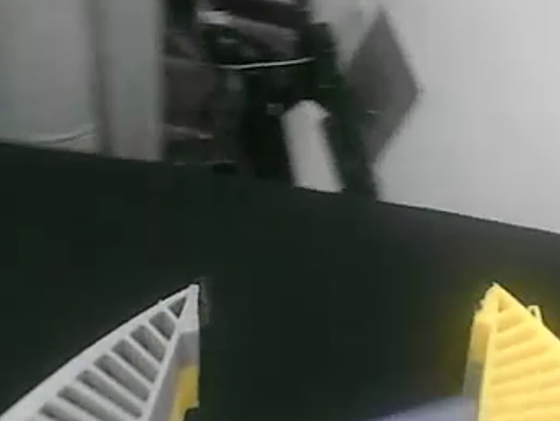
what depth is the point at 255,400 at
45.2cm.
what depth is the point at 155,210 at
51.7cm.
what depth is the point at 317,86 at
184.9cm.
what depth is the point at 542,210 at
112.2cm.
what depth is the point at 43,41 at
60.9cm.
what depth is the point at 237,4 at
190.3cm.
